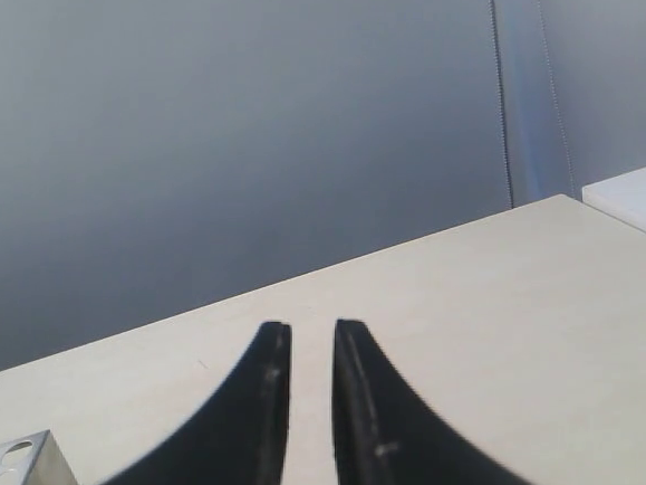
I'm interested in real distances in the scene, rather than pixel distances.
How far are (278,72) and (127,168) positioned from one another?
0.27m

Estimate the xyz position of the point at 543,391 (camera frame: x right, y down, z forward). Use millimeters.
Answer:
(162, 109, 417)

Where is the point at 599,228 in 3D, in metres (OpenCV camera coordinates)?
(0.299, -0.016, 0.603)

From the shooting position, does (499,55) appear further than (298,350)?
Yes

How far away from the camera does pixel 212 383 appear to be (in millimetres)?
539

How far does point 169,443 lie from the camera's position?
7.3 centimetres

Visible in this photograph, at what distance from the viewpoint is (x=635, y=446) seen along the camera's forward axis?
355 mm

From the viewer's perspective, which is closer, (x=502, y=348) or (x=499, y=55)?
(x=502, y=348)

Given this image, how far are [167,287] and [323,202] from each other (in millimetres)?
288

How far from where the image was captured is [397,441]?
75mm

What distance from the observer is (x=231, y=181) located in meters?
0.85

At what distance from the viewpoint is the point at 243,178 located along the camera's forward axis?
33.62 inches

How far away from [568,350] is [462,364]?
8.3 cm

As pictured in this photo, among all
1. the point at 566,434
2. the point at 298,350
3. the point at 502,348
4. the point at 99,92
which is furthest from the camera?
the point at 99,92

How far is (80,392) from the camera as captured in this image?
590 mm

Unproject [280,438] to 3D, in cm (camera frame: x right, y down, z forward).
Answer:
(-0.7, 3.3, 9.6)

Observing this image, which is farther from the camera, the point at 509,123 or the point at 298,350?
the point at 509,123

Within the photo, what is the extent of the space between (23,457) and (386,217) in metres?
0.65

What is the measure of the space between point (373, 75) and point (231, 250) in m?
0.36

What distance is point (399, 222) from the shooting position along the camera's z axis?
3.013 ft

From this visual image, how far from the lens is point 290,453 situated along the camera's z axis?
1.407 feet

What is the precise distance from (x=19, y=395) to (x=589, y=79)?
2.706 ft

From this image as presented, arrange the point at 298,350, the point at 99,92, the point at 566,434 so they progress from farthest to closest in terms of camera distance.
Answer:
the point at 99,92, the point at 298,350, the point at 566,434
